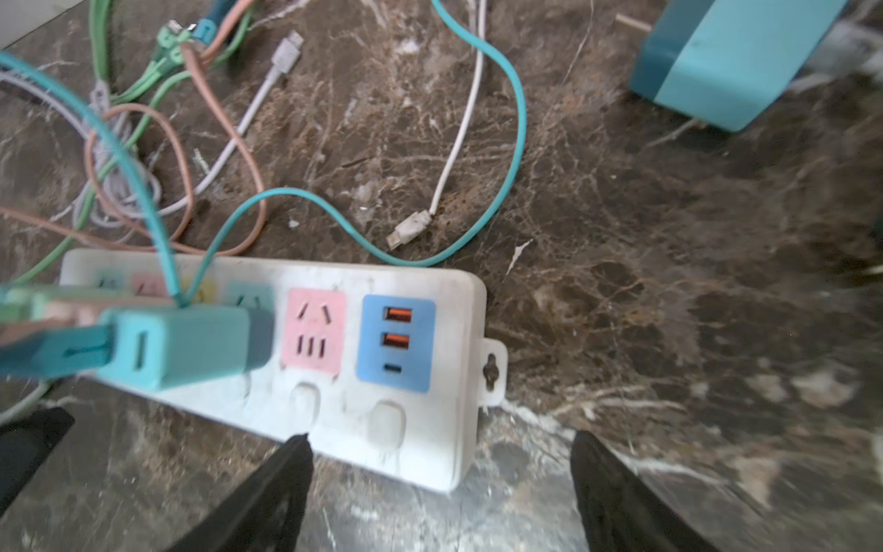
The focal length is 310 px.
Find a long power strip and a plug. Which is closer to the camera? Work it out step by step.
Long power strip: pixel (384, 369), depth ≈ 12.7 cm
Plug: pixel (409, 228), depth ≈ 15.6 cm
Depths: 12.7 < 15.6
Answer: long power strip
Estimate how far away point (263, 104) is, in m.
0.209
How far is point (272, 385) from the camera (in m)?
0.145
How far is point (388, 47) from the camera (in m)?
0.179
